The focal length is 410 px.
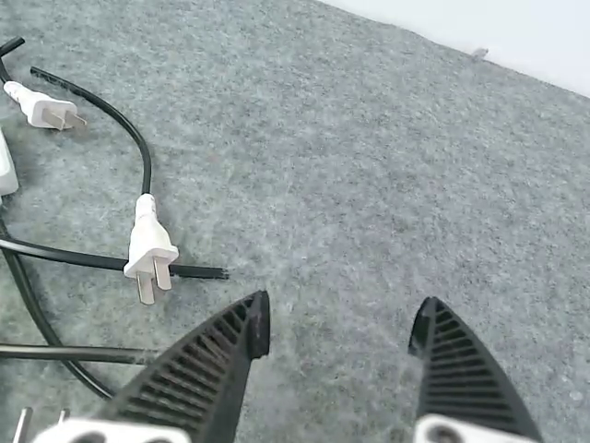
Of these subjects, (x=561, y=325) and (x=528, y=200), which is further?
(x=528, y=200)

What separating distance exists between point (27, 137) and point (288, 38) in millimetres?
213

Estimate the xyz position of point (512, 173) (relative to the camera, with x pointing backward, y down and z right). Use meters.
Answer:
(-0.331, -0.039, 0.165)

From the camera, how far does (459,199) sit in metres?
0.294

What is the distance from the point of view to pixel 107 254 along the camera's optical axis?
0.195 m

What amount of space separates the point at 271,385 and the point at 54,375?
87 millimetres

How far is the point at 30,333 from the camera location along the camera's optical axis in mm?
167

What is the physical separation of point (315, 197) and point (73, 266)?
0.437 feet

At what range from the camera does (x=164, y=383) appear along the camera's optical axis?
87 mm

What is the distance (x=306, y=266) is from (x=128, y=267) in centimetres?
8.8

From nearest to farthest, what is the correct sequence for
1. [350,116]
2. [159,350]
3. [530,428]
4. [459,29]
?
[530,428]
[159,350]
[350,116]
[459,29]

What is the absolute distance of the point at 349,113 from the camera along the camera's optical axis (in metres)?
0.313

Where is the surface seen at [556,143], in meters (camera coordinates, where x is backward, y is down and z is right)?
(-0.377, -0.071, 0.228)

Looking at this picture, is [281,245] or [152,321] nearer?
[152,321]

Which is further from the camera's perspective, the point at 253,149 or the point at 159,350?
the point at 253,149

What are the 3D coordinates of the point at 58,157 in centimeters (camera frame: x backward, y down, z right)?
(-21.9, -3.4, -12.8)

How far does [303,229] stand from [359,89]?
0.507 ft

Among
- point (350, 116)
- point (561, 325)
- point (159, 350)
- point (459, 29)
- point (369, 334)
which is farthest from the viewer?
point (459, 29)

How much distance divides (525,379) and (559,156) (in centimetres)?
22.5

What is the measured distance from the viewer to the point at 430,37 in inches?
16.77

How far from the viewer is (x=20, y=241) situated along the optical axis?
18.0cm

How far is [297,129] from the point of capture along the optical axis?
28.4 centimetres

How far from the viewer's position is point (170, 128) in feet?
0.821
